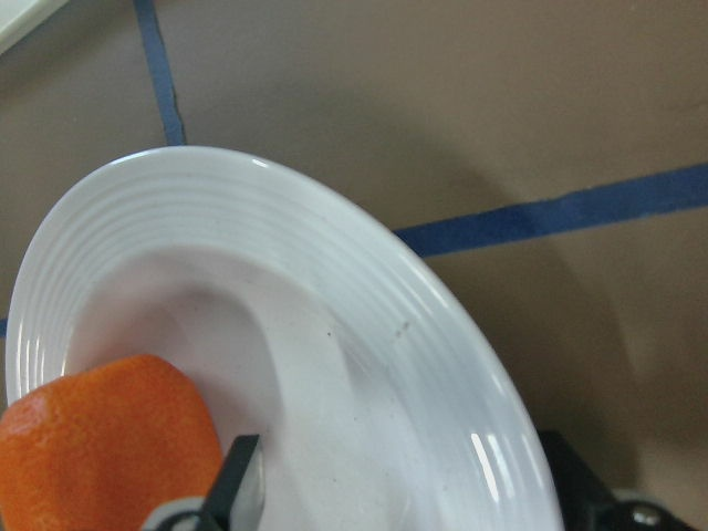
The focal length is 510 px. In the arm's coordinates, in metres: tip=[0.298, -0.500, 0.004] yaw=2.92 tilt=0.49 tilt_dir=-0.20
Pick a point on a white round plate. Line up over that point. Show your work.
White round plate: pixel (207, 259)
Where the gripper would land: (394, 450)
Gap right in the picture ≈ -0.057 m
Gap up in the picture ≈ 0.060 m
Picture right, in the arm's axes = (cos(yaw), sin(yaw)) = (cos(2.92), sin(2.92)) = (-0.976, 0.220)
Picture up, in the arm's axes = (-sin(yaw), cos(yaw)) = (-0.220, -0.976)
Move = gap right × picture right + gap up × picture up = -0.057 × (-0.976, 0.220) + 0.060 × (-0.220, -0.976) = (0.042, -0.071) m
Goal = tip + move = (0.298, -0.500) + (0.042, -0.071) = (0.340, -0.571) m
Distance to move = √(0.042² + (-0.071)²) = 0.082 m
Lined up to begin with (within 0.02 m)? 0.082 ≥ 0.02, so no
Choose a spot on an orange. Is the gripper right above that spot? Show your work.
Orange: pixel (112, 441)
Where the gripper would land: (394, 450)
Gap right in the picture ≈ -0.072 m
Gap up in the picture ≈ 0.007 m
Picture right, in the arm's axes = (cos(yaw), sin(yaw)) = (cos(2.92), sin(2.92)) = (-0.976, 0.220)
Picture up, in the arm's axes = (-sin(yaw), cos(yaw)) = (-0.220, -0.976)
Move = gap right × picture right + gap up × picture up = -0.072 × (-0.976, 0.220) + 0.007 × (-0.220, -0.976) = (0.069, -0.023) m
Goal = tip + move = (0.298, -0.500) + (0.069, -0.023) = (0.367, -0.523) m
Distance to move = √(0.069² + (-0.023)²) = 0.073 m
Lined up (within 0.02 m)? 0.073 ≥ 0.02, so no
